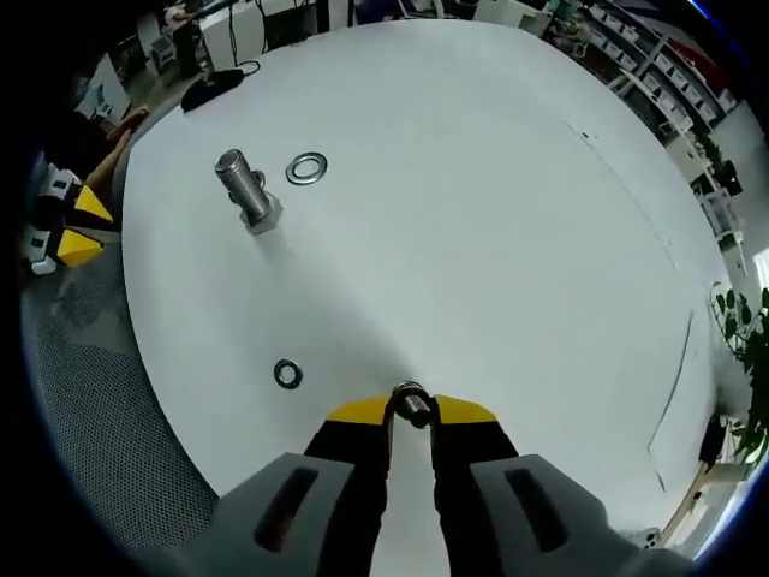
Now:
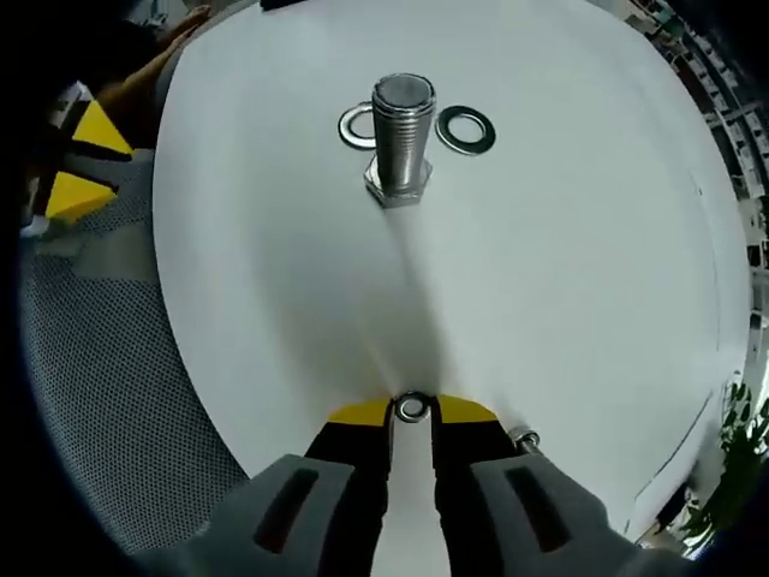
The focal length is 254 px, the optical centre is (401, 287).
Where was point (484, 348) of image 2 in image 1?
[339, 311]
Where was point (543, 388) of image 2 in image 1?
[414, 338]
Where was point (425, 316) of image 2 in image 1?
[290, 298]
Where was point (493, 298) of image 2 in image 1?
[337, 273]
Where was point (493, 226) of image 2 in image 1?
[329, 224]
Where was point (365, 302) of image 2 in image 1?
[251, 298]
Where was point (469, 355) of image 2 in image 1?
[328, 319]
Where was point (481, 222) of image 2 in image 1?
[319, 224]
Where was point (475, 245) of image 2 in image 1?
[317, 241]
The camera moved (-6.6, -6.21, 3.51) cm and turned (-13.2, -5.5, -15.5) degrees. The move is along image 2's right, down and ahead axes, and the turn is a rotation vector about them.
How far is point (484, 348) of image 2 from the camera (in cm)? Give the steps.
Same point in image 1: (339, 311)
Lens distortion: small
With the camera's turn undone = (339, 311) rotated by (13.2, 5.5, 15.5) degrees = (367, 239)
Disparity in x = 367 - 484 = -117 px
Pixels from centre = 367 - 401 = -34 px
Depth = (focal length * move right - pixels from centre * move ahead) / disparity = (254 * (-6.6) - (-34) * 3.51) / (-117) = (-1676.4 - (-119.34)) / (-117) = -1557.06 / (-117) = 13.3 cm
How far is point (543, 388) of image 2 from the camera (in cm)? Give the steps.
Same point in image 1: (414, 338)
Lens distortion: too large to triangulate
Depth by eye: about 12.7 cm
